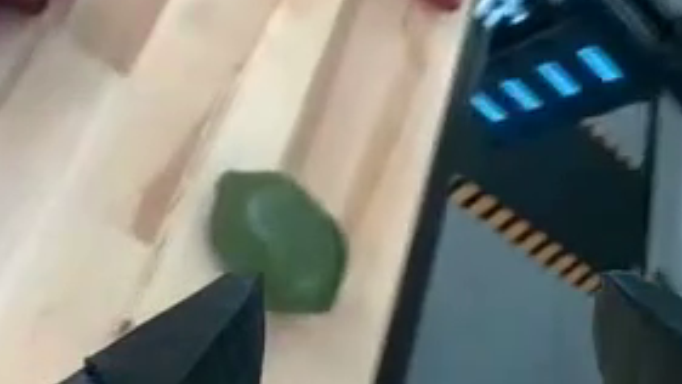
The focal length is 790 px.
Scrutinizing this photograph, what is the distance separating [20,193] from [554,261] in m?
1.69

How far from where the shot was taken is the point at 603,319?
0.10 m

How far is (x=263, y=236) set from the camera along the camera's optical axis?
13.21 inches

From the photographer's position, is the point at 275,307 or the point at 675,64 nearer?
the point at 275,307

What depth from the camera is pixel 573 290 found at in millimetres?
1890

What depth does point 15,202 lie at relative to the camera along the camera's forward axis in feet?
1.02

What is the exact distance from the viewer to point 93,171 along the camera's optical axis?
336mm

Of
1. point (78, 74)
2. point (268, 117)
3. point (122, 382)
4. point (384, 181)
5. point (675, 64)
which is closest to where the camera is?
point (122, 382)

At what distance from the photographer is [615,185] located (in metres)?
2.12

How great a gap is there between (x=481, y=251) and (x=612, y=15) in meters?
1.11

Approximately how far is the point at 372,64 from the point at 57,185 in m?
0.20

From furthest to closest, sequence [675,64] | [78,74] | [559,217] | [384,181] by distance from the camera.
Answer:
[559,217] → [675,64] → [384,181] → [78,74]

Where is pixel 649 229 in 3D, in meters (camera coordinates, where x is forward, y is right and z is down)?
(2.172, 0.866, 0.105)

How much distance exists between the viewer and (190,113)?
0.37 metres

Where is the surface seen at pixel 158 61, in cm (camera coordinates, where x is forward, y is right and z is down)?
(36.7, -8.4, -6.0)

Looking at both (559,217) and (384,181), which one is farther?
(559,217)

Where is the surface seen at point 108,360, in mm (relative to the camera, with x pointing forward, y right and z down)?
(77, -22, 16)

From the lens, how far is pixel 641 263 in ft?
6.90

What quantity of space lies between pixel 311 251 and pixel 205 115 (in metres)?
0.09

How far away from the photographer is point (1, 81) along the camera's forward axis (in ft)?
1.05

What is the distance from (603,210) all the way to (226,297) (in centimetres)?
208.5

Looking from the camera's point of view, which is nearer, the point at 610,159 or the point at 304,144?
the point at 304,144

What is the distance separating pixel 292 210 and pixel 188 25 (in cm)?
11.0
